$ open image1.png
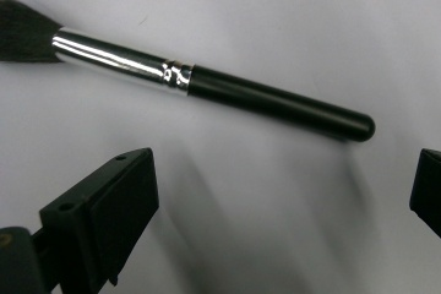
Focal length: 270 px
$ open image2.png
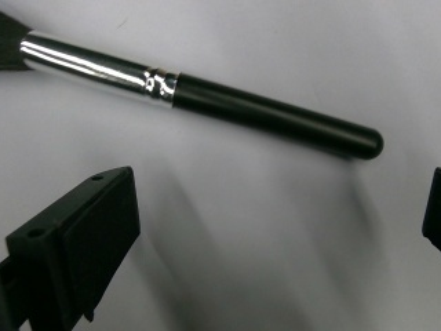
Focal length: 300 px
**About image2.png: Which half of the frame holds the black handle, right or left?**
right

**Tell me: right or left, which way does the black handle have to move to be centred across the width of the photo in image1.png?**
left

